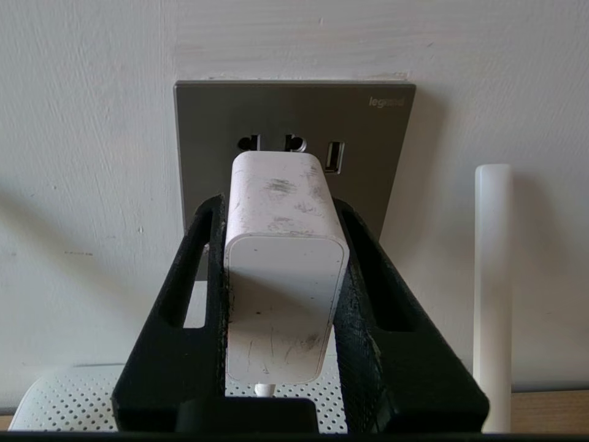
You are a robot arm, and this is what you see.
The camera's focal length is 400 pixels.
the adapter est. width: 2.9 cm
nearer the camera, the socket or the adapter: The adapter
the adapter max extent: 7.0 cm
